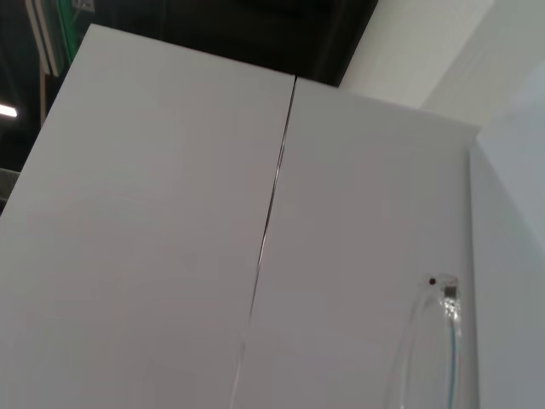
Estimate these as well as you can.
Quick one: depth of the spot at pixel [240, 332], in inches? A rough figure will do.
30in.
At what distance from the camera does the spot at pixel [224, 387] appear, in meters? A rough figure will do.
0.74m.
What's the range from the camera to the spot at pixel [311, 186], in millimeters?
874mm.
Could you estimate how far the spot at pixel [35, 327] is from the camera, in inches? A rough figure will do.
29in.
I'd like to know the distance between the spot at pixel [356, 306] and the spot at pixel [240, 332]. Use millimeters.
186mm.
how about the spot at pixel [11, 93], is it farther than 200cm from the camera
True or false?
True.
